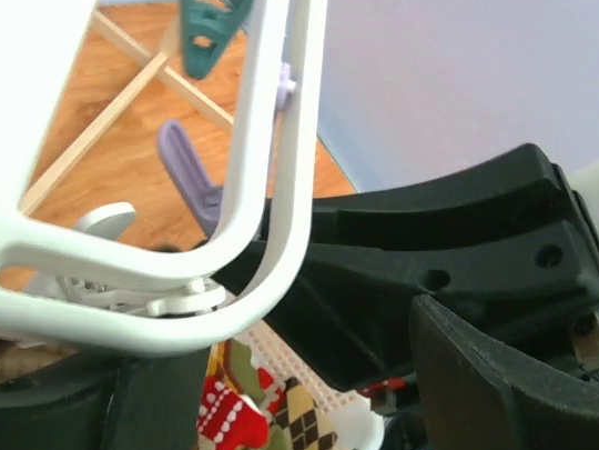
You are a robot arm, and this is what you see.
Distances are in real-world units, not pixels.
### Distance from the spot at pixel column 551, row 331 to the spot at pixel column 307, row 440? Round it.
approx 45 centimetres

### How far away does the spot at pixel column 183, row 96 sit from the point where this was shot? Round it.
Roughly 72 centimetres.

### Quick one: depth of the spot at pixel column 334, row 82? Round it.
I'd say 91 centimetres.

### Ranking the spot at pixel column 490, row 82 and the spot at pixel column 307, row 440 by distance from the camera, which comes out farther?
That's the spot at pixel column 490, row 82.

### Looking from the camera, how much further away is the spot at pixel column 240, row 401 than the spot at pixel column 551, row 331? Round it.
31 centimetres farther.

